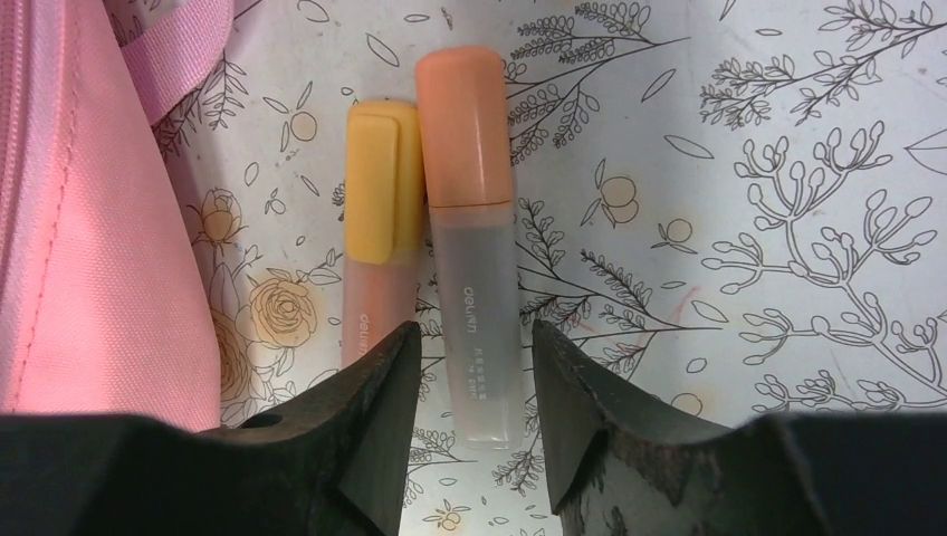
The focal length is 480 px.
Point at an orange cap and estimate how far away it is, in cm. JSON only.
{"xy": [458, 73], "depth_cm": 12.4}
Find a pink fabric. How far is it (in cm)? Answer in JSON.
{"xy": [106, 328], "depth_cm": 12.8}
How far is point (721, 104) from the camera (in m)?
0.13
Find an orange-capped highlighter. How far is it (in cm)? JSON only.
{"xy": [383, 159], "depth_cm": 13.1}
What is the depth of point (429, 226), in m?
0.15
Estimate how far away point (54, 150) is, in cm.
11.0
